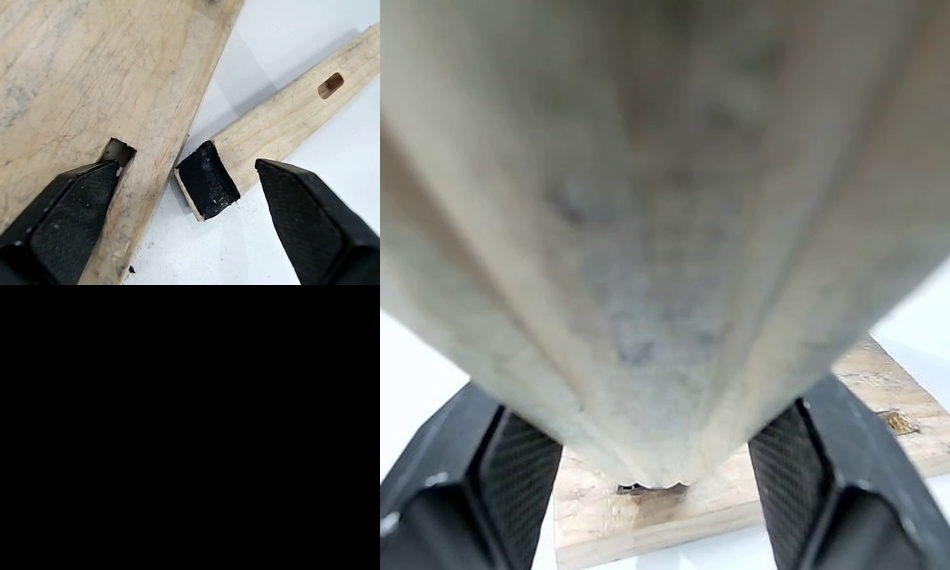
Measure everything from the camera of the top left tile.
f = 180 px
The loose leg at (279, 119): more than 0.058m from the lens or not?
Yep.

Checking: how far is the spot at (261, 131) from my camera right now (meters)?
0.115m.

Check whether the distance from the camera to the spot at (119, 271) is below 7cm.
Nope.

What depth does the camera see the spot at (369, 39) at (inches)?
5.7in.

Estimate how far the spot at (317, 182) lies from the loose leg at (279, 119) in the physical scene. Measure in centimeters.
6.5cm.

